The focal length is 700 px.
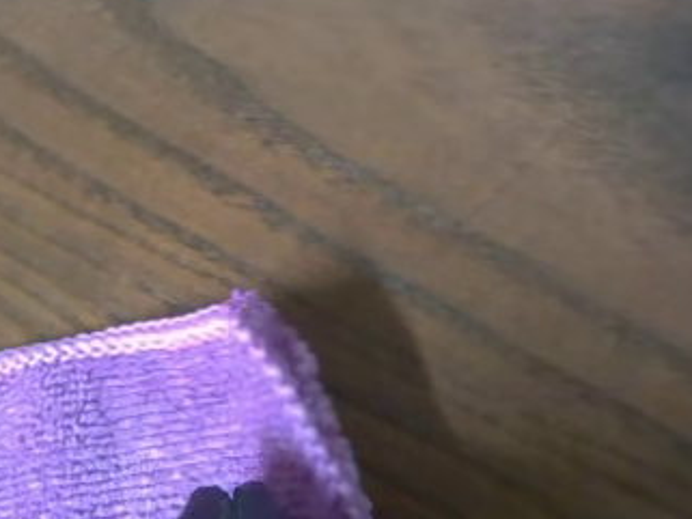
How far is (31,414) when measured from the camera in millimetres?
113

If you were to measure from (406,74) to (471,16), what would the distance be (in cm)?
1.6

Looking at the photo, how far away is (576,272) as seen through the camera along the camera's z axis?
11.8 centimetres

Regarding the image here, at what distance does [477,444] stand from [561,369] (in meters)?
0.017

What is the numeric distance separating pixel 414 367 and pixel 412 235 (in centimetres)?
2.3

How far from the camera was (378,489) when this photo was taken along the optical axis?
10.9 cm

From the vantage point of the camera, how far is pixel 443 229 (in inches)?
4.82

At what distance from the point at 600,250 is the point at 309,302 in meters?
0.047

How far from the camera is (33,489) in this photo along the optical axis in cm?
10.8

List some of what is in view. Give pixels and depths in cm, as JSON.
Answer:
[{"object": "cloth", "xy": [16, 481], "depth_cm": 10.9}]

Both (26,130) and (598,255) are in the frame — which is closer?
(598,255)

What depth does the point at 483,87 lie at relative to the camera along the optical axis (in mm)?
131

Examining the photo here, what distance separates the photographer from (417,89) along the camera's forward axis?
0.434ft

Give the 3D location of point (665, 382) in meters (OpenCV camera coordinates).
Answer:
(0.046, 0.018, 0.111)

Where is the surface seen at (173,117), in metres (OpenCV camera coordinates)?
(-0.034, -0.028, 0.136)

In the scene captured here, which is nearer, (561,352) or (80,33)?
(561,352)

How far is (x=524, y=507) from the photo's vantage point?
10.6 centimetres
